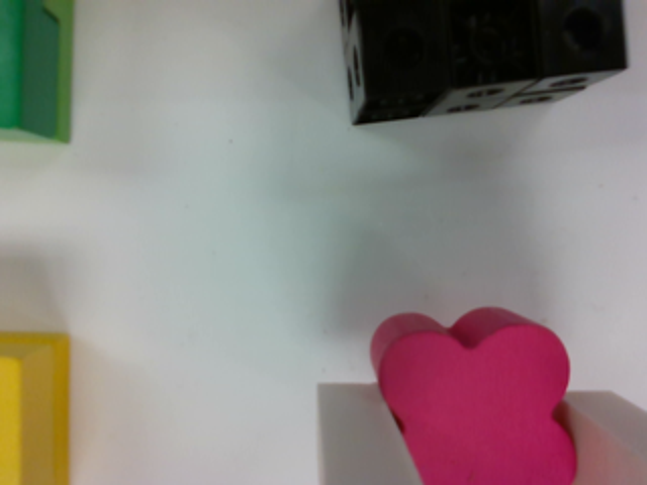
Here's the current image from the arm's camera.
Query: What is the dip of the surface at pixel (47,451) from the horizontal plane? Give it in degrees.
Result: 89
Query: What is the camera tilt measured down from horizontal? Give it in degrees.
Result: 86
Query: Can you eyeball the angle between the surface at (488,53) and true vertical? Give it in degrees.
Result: 88
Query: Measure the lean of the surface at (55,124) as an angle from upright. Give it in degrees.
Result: 1
